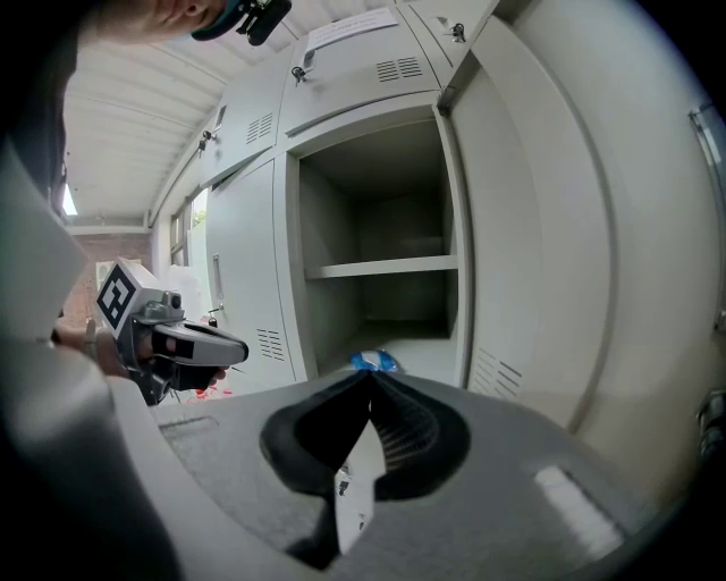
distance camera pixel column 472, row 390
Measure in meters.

around 0.186 meters

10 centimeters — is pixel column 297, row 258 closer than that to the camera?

no

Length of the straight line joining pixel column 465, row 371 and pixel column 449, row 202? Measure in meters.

around 0.319 meters

